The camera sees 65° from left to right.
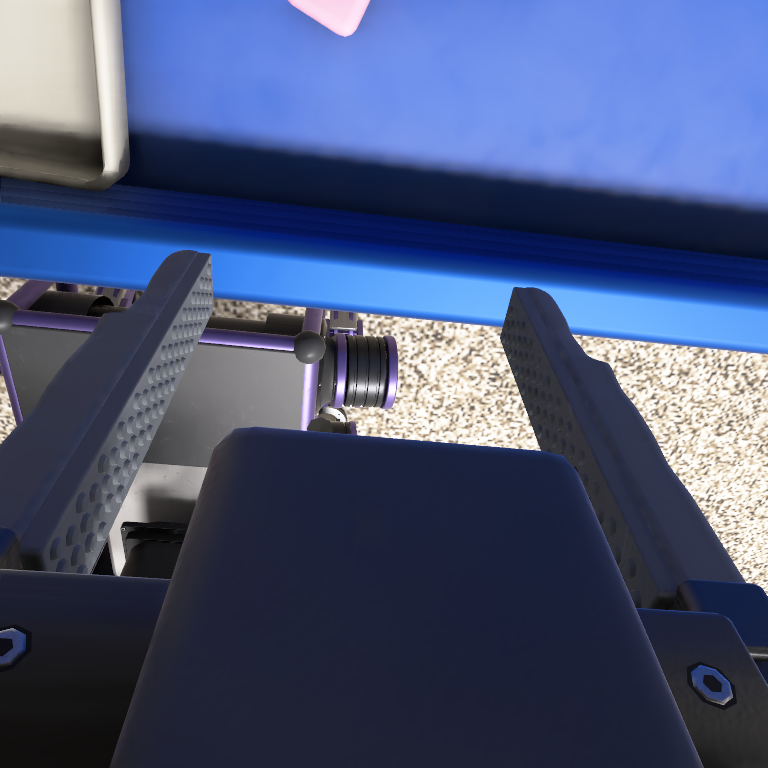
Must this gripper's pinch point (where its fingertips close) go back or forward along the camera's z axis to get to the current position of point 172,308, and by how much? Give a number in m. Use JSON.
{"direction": "back", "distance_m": 0.036}

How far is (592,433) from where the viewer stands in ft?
0.37

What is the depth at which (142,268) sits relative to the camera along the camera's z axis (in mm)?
230

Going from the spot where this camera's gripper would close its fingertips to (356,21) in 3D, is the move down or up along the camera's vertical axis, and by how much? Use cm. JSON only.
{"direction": "up", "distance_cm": 10.3}

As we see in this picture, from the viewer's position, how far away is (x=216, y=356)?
614 mm

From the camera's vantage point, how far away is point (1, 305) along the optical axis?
0.59m

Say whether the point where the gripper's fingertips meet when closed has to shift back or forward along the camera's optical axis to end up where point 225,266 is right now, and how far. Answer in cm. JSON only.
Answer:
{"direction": "forward", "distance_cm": 6.4}

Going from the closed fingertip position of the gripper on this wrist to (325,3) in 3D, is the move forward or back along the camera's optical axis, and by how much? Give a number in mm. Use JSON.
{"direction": "forward", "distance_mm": 40}

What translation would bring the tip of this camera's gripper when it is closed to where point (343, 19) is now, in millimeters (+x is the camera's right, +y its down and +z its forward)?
(-8, -103, 43)

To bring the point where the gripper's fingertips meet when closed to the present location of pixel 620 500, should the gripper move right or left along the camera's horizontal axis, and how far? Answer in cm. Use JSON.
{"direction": "right", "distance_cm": 4.4}

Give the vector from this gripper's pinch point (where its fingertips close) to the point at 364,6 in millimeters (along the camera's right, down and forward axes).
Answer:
(-1, -107, 43)

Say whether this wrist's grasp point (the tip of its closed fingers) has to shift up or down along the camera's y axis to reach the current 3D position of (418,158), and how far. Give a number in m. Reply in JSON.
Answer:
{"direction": "up", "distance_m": 0.071}

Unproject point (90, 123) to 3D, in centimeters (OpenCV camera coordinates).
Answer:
(-11.6, -10.3, 23.8)

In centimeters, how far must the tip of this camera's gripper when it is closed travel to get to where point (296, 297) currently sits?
7.8

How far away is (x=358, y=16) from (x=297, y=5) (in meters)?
0.02

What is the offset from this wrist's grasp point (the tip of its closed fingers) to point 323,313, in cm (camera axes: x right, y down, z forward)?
(-7.0, -6.4, 58.7)

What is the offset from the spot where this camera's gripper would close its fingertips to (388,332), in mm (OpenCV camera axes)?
(15, -81, 1066)

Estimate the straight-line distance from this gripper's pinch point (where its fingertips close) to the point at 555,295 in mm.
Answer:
105
